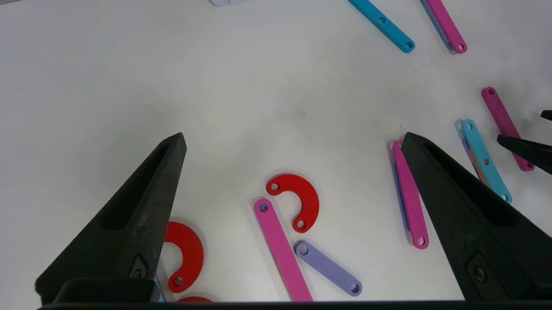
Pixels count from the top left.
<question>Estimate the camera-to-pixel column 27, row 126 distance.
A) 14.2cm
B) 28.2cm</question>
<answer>B</answer>
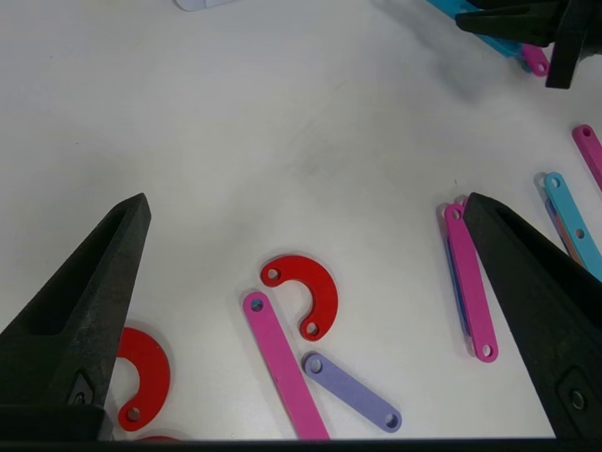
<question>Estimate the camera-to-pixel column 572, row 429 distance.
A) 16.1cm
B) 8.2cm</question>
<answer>B</answer>
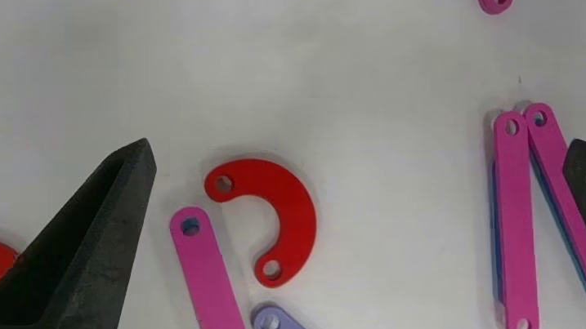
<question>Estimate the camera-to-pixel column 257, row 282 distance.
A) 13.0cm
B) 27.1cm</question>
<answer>B</answer>
